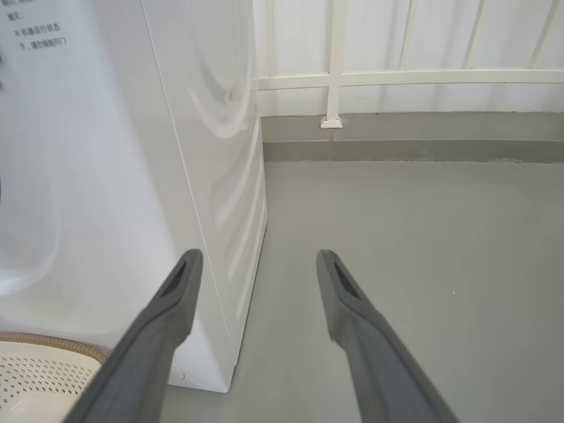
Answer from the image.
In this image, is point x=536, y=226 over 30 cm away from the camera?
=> yes
